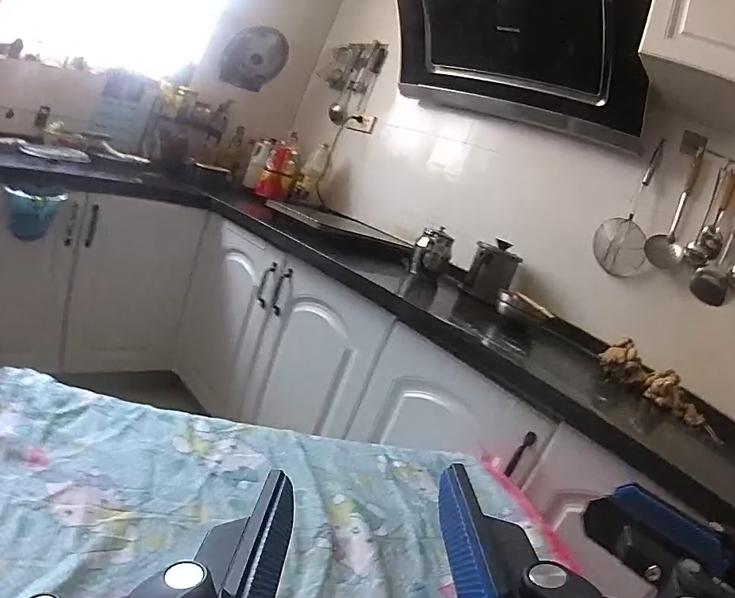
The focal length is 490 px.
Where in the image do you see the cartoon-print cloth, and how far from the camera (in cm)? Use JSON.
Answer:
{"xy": [109, 500], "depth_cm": 39.6}

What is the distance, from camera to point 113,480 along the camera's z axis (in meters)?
0.423

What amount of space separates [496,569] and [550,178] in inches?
55.98

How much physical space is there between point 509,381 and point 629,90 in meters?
0.865

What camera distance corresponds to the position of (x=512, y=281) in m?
1.381

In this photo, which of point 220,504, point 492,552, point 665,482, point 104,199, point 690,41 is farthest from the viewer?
point 104,199

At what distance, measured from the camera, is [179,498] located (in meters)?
0.441

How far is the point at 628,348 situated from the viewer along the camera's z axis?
1.006m

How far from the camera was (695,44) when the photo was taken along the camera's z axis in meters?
0.790

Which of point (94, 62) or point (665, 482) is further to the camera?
point (94, 62)

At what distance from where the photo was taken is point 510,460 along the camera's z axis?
29.78 inches

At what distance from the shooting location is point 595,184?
1240 millimetres

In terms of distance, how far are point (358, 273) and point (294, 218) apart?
36.1 centimetres

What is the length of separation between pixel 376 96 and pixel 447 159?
476 millimetres

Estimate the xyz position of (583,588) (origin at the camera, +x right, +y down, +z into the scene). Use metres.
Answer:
(0.038, 0.049, 0.068)

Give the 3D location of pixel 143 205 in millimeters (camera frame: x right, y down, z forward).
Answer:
(-655, -293, 1319)

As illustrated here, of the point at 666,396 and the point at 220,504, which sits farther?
the point at 666,396

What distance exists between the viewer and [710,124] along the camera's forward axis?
100.5 cm
